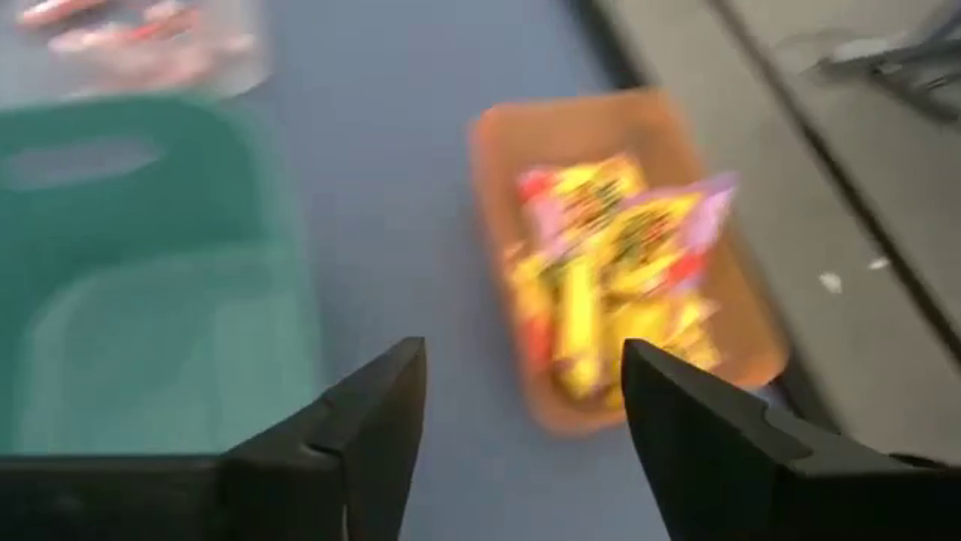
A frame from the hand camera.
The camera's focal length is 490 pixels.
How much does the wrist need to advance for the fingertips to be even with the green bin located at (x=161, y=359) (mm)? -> About 139 millimetres.
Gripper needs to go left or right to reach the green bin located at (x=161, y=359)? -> Left.
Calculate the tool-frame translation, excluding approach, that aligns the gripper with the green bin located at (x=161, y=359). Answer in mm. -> 191 millimetres left, 85 millimetres down.
